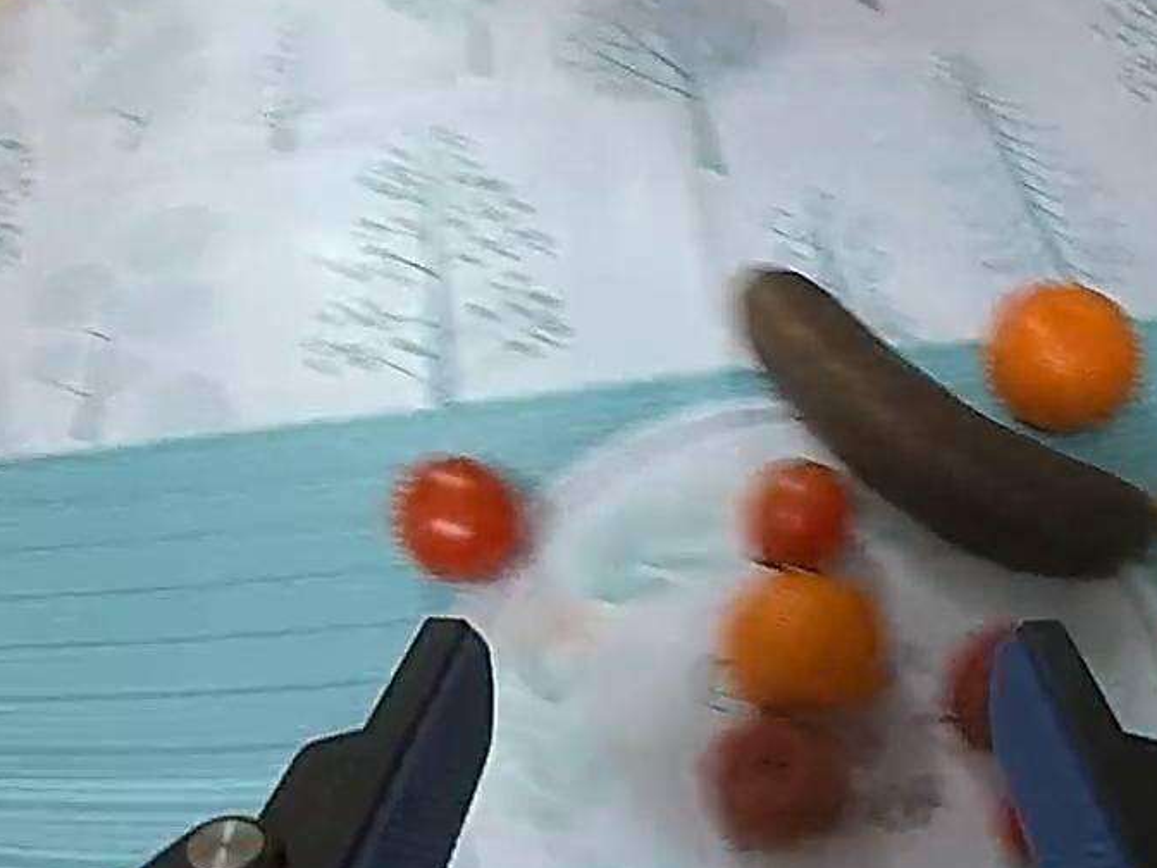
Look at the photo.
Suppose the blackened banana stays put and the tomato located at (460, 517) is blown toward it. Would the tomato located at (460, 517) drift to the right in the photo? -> Yes
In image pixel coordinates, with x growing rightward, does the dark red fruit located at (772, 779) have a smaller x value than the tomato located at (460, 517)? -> No
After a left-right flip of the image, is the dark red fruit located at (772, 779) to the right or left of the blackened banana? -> Right
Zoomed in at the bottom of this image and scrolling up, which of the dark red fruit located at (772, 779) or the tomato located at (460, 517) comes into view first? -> The dark red fruit
